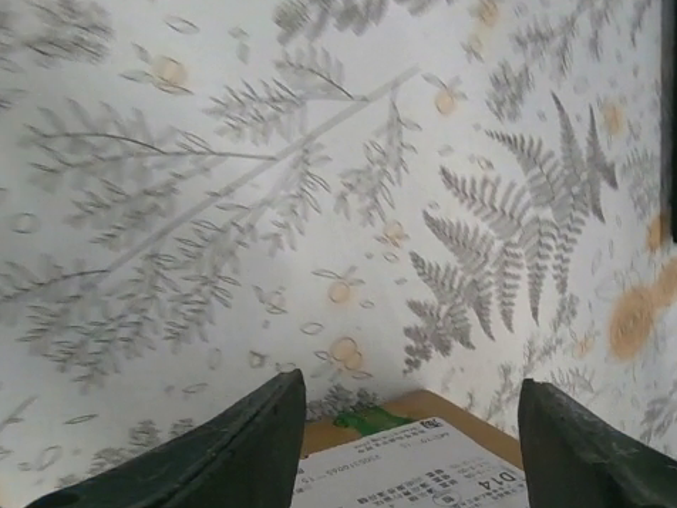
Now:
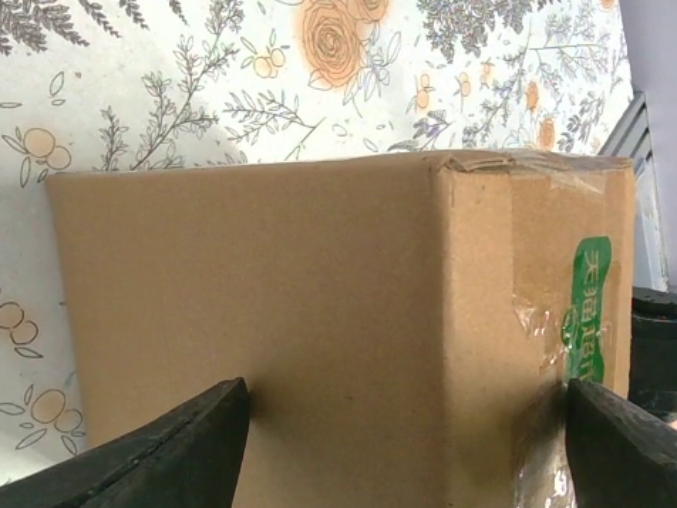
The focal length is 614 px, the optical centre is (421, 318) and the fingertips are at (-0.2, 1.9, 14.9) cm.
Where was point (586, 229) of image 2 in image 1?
out of view
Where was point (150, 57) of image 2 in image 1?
[508, 351]
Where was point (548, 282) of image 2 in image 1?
out of view
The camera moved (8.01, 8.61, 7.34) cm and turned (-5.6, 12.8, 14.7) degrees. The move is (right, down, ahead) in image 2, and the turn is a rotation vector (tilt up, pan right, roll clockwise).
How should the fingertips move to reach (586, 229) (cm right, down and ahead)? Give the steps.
Same point in image 1: out of view, so can't triangulate
Estimated depth ~ 14.7 cm
Right of the camera = (x - centre x) * depth / focal length = (586 - 421) * 14.7 / 614 = 4.0 cm
Down from the camera = (y - centre y) * depth / focal length = (229 - 318) * 14.7 / 614 = -2.1 cm
Offset = (right, down, depth) - fingertips = (4.0, -2.1, 14.7) - (-0.2, 1.9, 14.9) = (4.2, -4.0, -0.2) cm
Would closing now pinch that exact spot? no
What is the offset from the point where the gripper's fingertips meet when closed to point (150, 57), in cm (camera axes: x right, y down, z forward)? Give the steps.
Same point in image 1: (508, 351)
Lens distortion: small
Corrected for the turn = (508, 351) rotated by (5.6, -12.8, -14.7) degrees = (369, 286)
Shift in y = 286 - 57 = 229 px
Pixels from centre = 286 - 318 = -32 px
Depth = (focal length * move down - pixels from centre * move ahead) / shift = (614 * 8.61 - (-32) * 7.34) / 229 = (5286.54 - (-234.88)) / 229 = 5521.42 / 229 = 24.1 cm
Right of the camera ~ -10.8 cm
Down from the camera ~ -10.3 cm
Offset = (right, down, depth) - fingertips = (-10.8, -10.3, 24.1) - (-0.2, 1.9, 14.9) = (-10.6, -12.2, 9.2) cm
Would closing now pinch that exact spot? no
